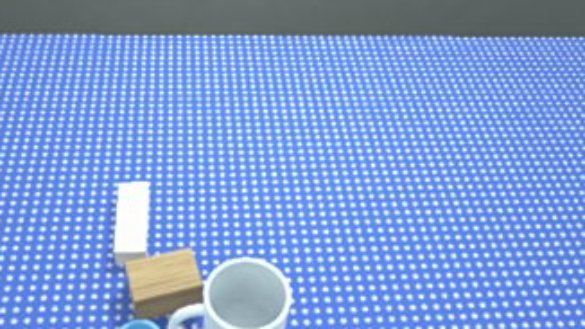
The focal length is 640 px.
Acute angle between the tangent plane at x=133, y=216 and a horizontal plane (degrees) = 0
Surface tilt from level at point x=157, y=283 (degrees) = 0
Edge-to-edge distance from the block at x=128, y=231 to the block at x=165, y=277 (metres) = 0.02
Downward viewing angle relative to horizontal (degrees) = 46
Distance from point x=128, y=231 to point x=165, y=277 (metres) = 0.09
